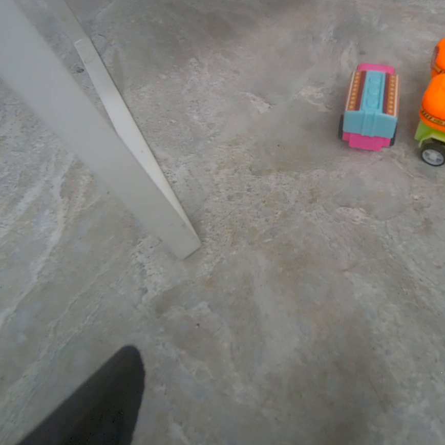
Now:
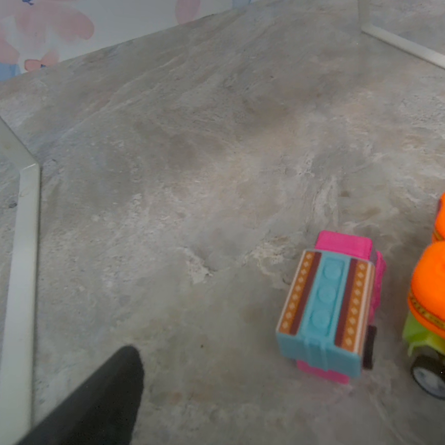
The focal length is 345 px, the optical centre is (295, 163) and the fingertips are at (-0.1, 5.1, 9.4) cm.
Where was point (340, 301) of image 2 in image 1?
[383, 93]
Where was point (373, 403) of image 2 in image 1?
[394, 162]
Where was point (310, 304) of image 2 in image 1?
[364, 96]
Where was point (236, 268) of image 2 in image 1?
[290, 102]
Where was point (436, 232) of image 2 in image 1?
[436, 67]
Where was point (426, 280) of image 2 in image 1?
[432, 98]
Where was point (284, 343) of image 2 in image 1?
[350, 117]
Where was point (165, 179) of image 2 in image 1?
[213, 47]
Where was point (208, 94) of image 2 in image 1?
out of view
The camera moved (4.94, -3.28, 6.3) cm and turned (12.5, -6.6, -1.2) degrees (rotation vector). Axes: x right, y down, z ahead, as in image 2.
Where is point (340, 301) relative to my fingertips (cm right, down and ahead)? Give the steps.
Same point in image 1: (383, 93)
Lens distortion: small, but non-square pixels can throw off triangulation
Estimated depth ≈ 10.4 cm
Right of the camera ≈ 1.4 cm
Down from the camera ≈ 3.9 cm
From the fingertips = (right, down, depth) − fingertips = (1.4, 3.9, 10.4) − (-0.1, 5.1, 9.4) = (1.5, -1.2, 1.0) cm
Between the fingers? maybe
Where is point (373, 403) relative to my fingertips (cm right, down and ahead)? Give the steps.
Same point in image 1: (394, 162)
Lens distortion: small, but non-square pixels can throw off triangulation
Estimated depth ≈ 11.2 cm
Right of the camera ≈ 2.5 cm
Down from the camera ≈ 7.3 cm
From the fingertips = (right, down, depth) − fingertips = (2.5, 7.3, 11.2) − (-0.1, 5.1, 9.4) = (2.6, 2.2, 1.8) cm
Between the fingers? no
